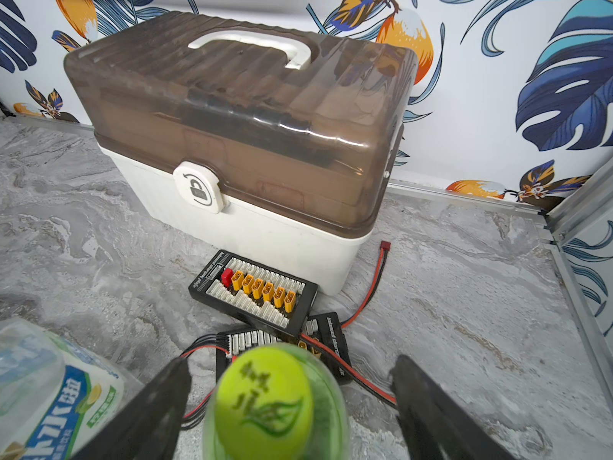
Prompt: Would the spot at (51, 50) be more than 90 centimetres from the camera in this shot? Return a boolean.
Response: False

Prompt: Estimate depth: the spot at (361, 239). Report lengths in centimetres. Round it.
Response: 22 centimetres.

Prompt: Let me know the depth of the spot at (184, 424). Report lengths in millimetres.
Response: 244 millimetres.

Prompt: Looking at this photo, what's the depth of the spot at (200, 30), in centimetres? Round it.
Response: 29 centimetres.

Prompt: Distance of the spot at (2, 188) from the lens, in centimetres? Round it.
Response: 42 centimetres.

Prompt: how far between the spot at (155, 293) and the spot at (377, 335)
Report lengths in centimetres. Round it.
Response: 28 centimetres.

